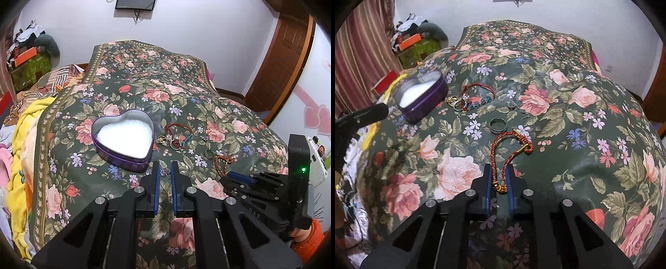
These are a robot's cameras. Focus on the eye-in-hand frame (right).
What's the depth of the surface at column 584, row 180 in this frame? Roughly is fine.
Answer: 0.08 meters.
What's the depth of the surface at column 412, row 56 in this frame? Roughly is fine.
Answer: 1.08 meters.
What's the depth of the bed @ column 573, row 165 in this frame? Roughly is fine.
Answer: 0.09 meters.
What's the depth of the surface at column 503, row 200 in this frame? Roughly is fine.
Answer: 0.10 meters.
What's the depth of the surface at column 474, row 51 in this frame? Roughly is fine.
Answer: 0.25 meters.
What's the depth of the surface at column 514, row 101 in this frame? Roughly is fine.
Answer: 0.18 meters.
